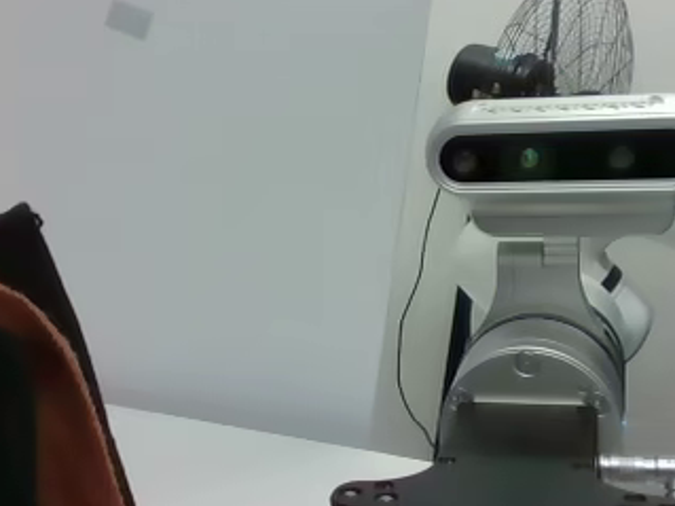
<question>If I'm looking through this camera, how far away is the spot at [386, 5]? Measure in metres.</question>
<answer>I'd estimate 0.826 m.</answer>
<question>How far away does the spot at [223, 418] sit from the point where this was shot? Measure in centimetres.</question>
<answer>I'd estimate 88.8 cm.</answer>
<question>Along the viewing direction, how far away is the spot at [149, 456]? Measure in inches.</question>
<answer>Somewhere near 30.9 in.</answer>
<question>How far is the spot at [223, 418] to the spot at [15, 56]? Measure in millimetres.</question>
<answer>286 mm or so.</answer>
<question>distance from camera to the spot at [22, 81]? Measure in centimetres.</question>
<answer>I'd estimate 86.9 cm.</answer>
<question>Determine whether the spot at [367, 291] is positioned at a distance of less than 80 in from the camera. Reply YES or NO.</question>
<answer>YES</answer>
